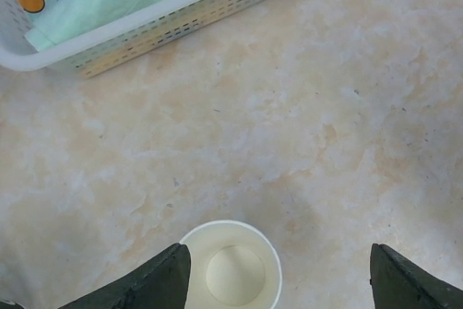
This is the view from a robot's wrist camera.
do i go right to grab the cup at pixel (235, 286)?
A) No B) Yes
A)
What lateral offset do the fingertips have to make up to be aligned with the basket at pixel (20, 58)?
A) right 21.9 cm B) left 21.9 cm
B)
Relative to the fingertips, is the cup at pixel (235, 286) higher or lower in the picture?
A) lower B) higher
A)
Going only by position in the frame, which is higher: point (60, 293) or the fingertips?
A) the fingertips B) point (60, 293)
A)
